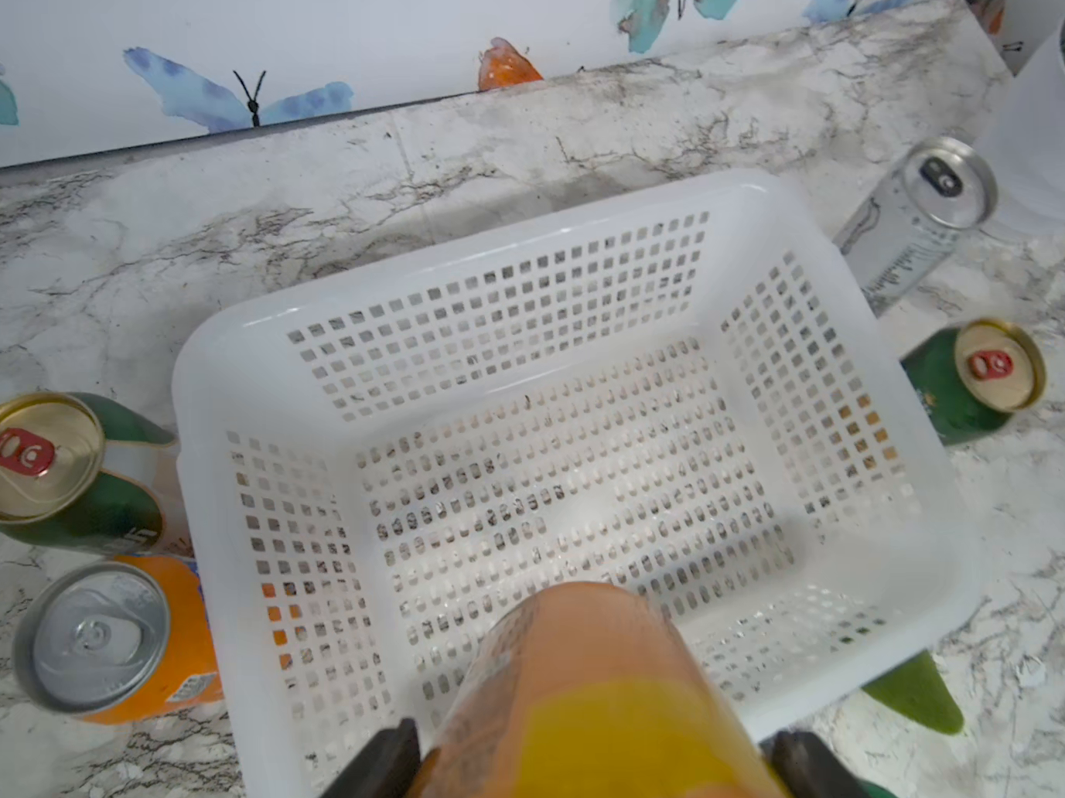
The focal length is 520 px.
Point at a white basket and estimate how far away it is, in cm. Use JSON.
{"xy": [602, 392], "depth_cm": 37.4}
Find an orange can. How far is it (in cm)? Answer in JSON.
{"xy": [112, 650], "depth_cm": 20.1}
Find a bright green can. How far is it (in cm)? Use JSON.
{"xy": [66, 466], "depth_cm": 21.6}
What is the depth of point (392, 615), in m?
0.321
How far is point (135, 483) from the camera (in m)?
0.229
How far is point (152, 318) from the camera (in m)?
0.351
